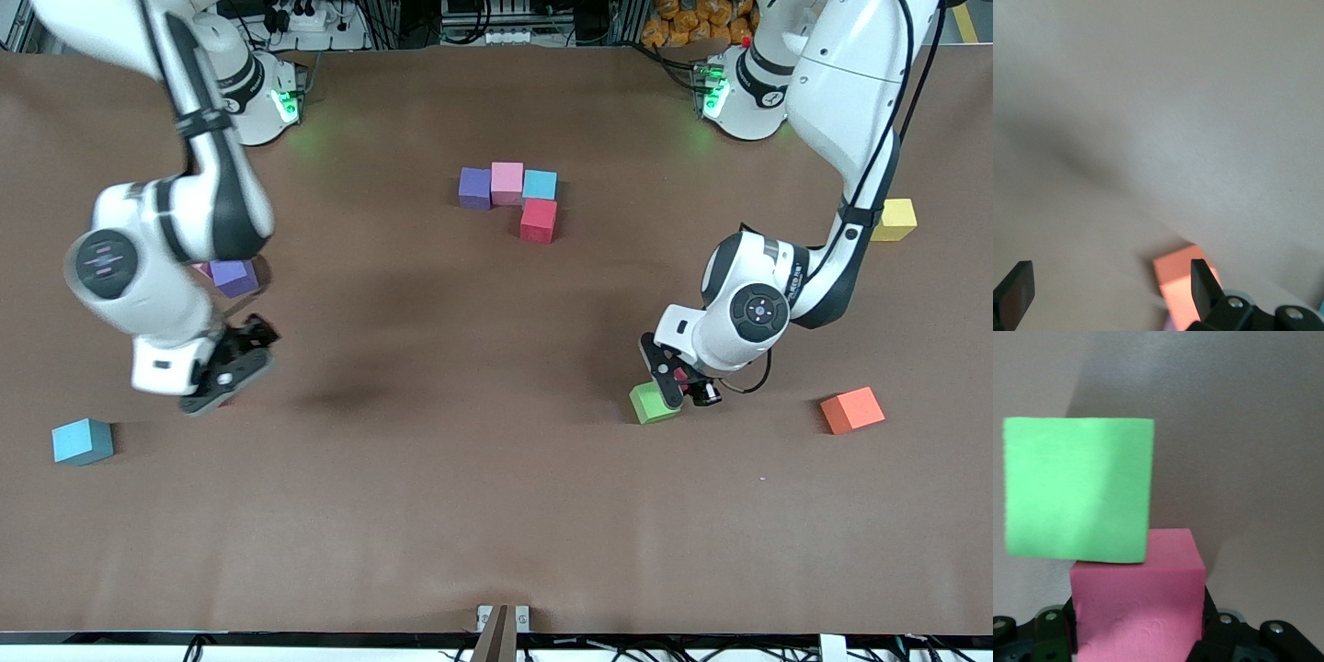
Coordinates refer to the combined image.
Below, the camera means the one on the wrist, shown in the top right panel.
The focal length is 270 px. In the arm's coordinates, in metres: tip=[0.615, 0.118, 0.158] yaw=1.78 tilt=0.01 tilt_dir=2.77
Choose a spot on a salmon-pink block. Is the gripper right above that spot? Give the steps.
Salmon-pink block: at (1180, 282)
Going straight down, the gripper lands at: (1119, 201)
Error right in the image ≈ 0.063 m
Error up in the image ≈ -0.073 m
Image right, in the arm's axes = (cos(yaw), sin(yaw)) = (cos(1.78), sin(1.78)) = (-0.208, 0.978)
Image up, in the arm's axes = (-sin(yaw), cos(yaw)) = (-0.978, -0.208)
Move = error right × image right + error up × image up = 0.063 × (-0.208, 0.978) + (-0.073) × (-0.978, -0.208) = (0.058, 0.077) m
New position = tip + move = (0.615, 0.118) + (0.058, 0.077) = (0.673, 0.195) m
Distance to move = √(0.058² + 0.077²) = 0.096 m
Lined up (within 0.02 m)? 0.096 ≥ 0.02, so no
